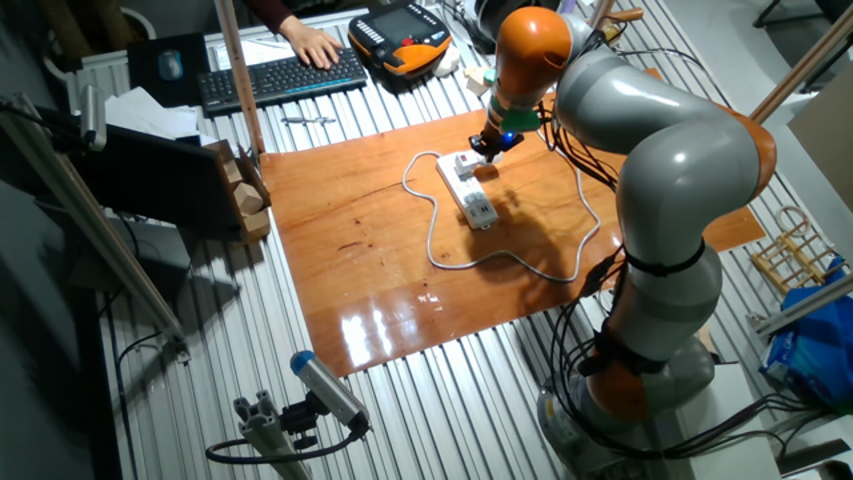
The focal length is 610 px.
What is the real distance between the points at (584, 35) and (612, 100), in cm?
23.6
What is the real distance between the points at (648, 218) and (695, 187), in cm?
6.5
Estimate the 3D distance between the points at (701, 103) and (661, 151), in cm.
13.8
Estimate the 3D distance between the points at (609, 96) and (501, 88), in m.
0.296
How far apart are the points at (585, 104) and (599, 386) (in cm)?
44.0
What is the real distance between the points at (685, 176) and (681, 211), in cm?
4.4
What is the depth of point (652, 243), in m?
0.792
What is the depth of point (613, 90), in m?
0.868
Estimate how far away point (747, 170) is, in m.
0.749
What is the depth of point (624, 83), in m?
0.867
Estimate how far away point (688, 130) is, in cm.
77.6
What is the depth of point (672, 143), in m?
0.758
